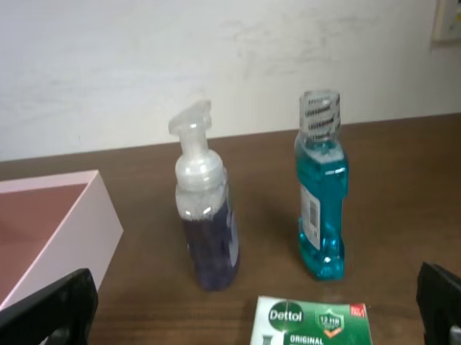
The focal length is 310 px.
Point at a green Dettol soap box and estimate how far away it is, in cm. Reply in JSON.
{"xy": [293, 322], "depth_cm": 23.6}
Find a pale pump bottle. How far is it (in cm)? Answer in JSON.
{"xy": [202, 190], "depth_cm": 25.5}
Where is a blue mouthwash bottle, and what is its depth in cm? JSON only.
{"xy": [321, 158], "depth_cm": 23.8}
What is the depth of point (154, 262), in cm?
35.1
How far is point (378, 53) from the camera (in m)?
0.545
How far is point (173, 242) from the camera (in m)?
0.374
